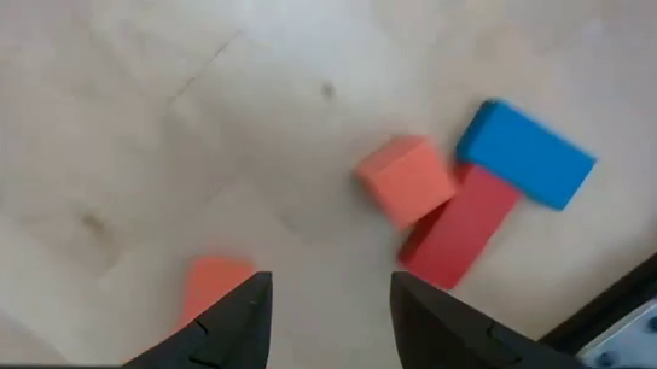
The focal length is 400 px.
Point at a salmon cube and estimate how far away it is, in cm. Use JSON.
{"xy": [407, 180], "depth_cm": 16.5}
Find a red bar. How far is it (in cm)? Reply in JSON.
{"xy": [460, 227], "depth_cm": 18.9}
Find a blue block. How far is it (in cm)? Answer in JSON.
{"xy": [528, 153], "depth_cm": 18.0}
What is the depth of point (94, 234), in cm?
19.5
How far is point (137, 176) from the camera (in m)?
0.187
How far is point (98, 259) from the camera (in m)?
0.199
